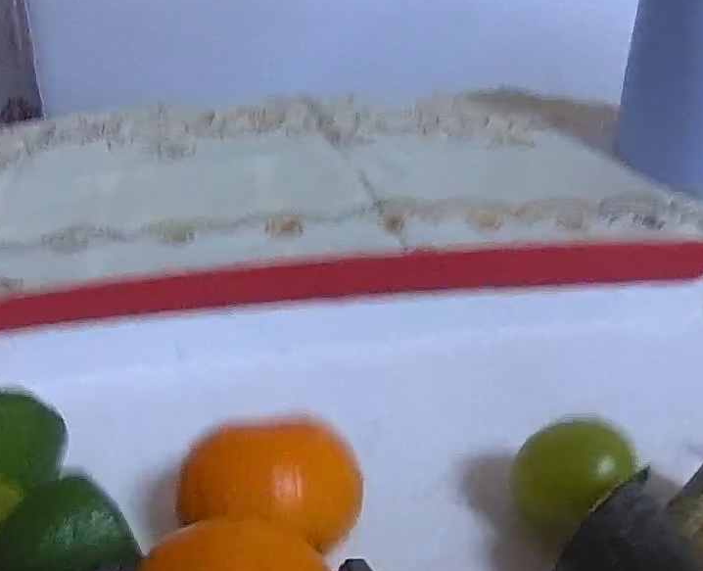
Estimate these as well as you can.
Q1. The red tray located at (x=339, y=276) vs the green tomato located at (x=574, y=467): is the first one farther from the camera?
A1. Yes.

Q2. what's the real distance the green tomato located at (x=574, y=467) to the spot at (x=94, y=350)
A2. The green tomato located at (x=574, y=467) and the spot at (x=94, y=350) are 160 millimeters apart.

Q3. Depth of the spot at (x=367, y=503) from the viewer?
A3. Along the camera's viewing axis, the spot at (x=367, y=503) is 197 millimeters out.

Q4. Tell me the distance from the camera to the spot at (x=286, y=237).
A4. The camera is separated from the spot at (x=286, y=237) by 350 millimeters.

